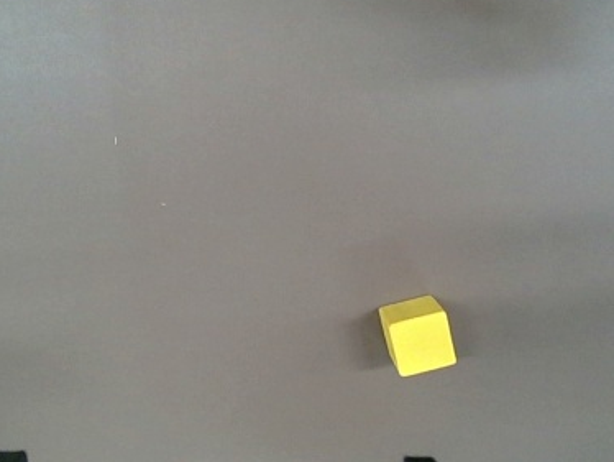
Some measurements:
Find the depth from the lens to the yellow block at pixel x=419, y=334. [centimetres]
54.0
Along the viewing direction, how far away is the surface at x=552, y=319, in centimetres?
59.5
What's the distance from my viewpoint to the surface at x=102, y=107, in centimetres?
53.4
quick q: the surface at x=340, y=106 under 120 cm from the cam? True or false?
true
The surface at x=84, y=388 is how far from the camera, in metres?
0.582
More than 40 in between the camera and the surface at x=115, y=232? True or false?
false
